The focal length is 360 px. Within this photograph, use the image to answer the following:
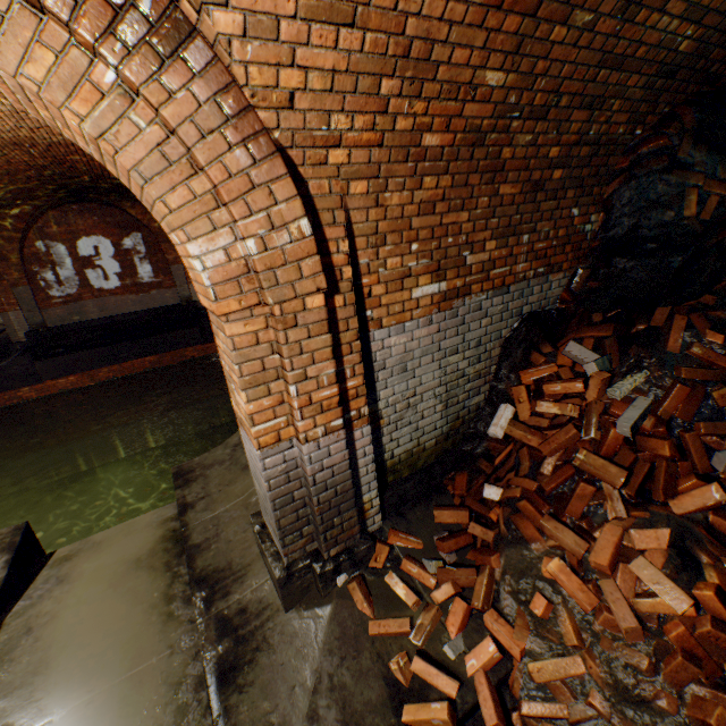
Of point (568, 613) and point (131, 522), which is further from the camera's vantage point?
point (131, 522)

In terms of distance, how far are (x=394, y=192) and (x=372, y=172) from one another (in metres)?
0.24

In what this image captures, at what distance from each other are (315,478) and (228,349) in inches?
44.7

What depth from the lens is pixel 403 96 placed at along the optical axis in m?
2.24

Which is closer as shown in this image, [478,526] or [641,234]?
[478,526]

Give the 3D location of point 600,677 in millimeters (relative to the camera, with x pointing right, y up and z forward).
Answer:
(1422, -1883, 2172)

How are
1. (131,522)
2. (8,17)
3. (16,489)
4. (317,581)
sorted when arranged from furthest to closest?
1. (16,489)
2. (131,522)
3. (317,581)
4. (8,17)

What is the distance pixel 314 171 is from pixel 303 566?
9.65 feet

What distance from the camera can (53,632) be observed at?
327 cm

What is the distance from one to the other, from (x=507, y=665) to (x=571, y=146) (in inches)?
168

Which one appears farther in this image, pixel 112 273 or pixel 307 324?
pixel 112 273

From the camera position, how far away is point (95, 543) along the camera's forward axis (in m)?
4.53

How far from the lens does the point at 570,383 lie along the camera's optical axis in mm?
3045

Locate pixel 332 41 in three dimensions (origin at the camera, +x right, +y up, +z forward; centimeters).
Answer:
(-15, 164, 185)

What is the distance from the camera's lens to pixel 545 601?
2.44m

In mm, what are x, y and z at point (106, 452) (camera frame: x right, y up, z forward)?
(-9506, -3294, 13430)

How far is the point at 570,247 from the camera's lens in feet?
13.2

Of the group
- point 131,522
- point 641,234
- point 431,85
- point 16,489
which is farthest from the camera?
point 16,489

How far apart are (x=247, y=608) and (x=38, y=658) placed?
181 centimetres

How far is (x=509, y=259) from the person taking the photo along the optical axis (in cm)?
357

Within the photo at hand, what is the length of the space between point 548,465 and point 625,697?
4.54 feet

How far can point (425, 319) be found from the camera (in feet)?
10.6

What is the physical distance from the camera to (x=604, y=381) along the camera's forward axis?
9.36ft
